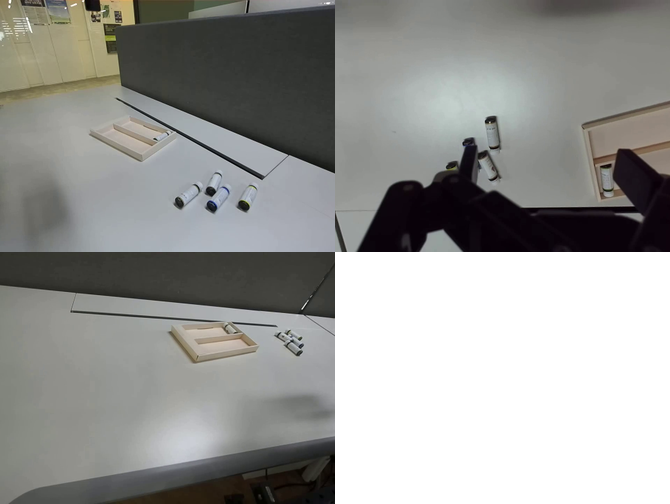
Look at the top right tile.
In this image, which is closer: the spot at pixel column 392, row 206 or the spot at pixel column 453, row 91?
The spot at pixel column 392, row 206

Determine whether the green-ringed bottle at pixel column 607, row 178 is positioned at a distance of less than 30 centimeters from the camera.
No

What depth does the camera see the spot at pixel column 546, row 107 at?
Around 54.3 centimeters

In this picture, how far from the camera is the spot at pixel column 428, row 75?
Around 52.7 centimeters

